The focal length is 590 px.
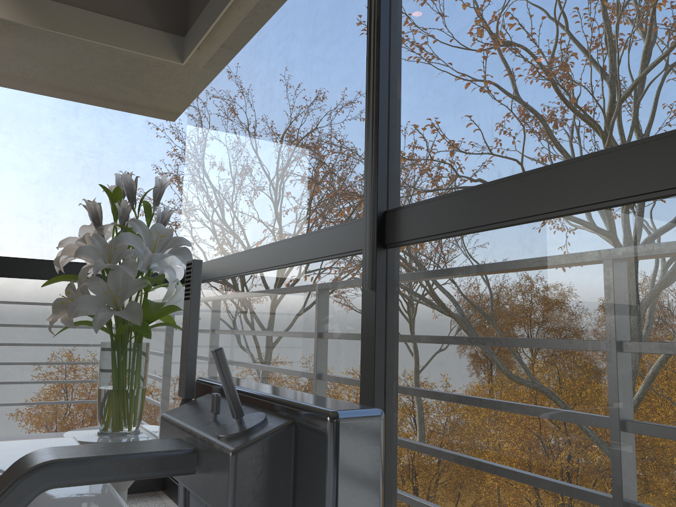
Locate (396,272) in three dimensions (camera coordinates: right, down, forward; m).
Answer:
(0.45, 0.19, 4.51)

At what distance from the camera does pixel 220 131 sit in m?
4.70

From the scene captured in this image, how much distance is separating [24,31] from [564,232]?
7.87 metres

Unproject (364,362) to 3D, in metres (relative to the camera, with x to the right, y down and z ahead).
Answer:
(0.06, 0.28, 1.41)

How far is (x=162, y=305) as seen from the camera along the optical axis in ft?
5.33

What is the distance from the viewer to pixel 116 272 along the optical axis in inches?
66.0

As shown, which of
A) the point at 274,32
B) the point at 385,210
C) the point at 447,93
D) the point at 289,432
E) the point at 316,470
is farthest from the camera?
the point at 274,32

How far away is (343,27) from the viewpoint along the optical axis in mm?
3521

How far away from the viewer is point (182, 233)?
5.07 meters

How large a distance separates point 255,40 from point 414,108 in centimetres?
175

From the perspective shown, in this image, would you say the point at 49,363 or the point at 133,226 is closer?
the point at 133,226

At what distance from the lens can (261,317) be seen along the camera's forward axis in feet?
12.4

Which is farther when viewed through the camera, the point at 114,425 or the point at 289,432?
the point at 114,425

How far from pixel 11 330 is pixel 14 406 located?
59cm

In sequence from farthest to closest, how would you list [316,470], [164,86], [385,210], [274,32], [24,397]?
[164,86] > [24,397] > [274,32] > [385,210] > [316,470]

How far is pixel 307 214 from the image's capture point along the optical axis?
1915cm

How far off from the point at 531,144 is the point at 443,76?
1.97ft

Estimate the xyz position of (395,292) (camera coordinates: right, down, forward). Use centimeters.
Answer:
(45, 35, 457)

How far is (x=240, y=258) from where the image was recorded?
2.24 m

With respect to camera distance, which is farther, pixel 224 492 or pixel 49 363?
pixel 49 363

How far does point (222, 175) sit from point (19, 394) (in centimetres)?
233

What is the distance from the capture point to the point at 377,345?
4.54 feet

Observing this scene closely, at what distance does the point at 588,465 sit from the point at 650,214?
2073 cm
